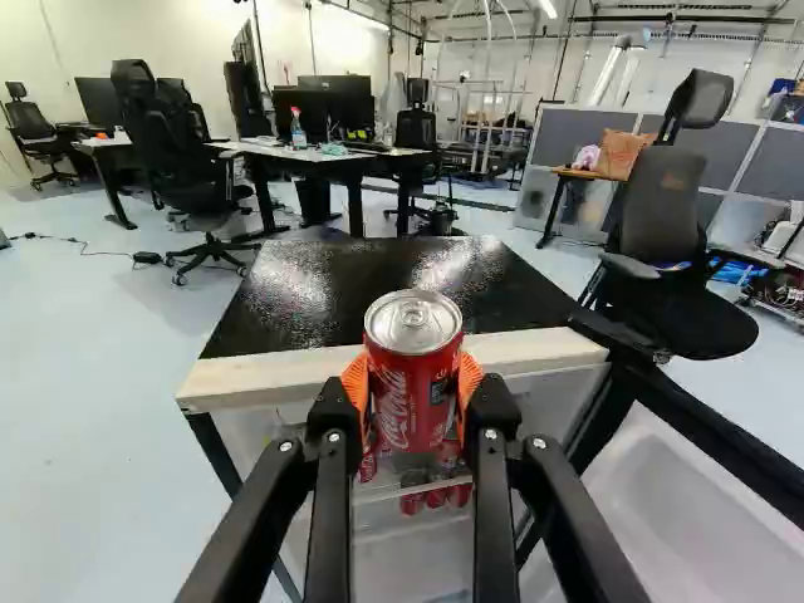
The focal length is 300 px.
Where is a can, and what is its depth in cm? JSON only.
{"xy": [411, 333], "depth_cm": 16.3}
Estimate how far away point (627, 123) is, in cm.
258.3
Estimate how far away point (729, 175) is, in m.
2.54
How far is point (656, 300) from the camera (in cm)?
116.2
